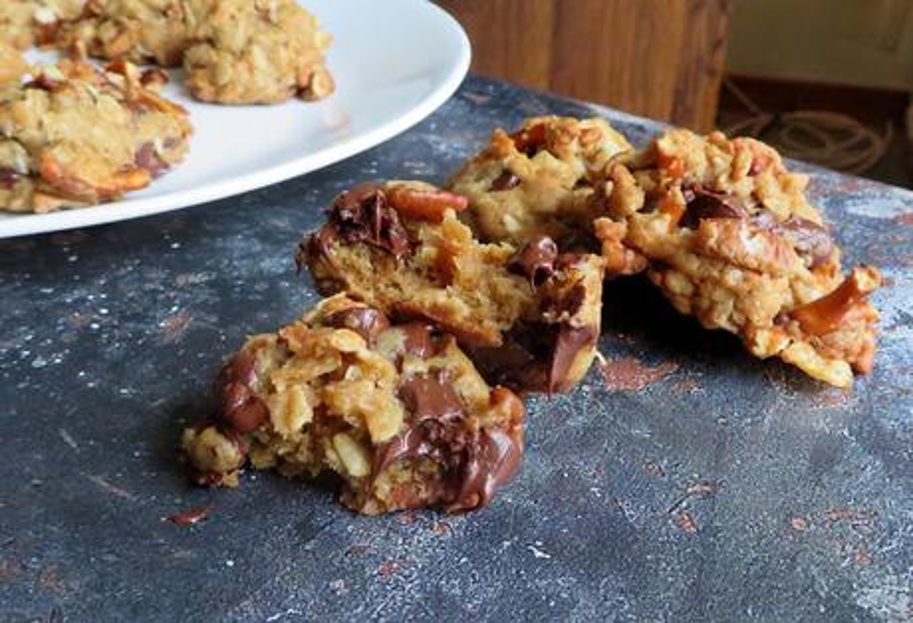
Prompt: distance from camera to the cookie at 362,415? Round it. Spell it out.
Response: thirteen inches

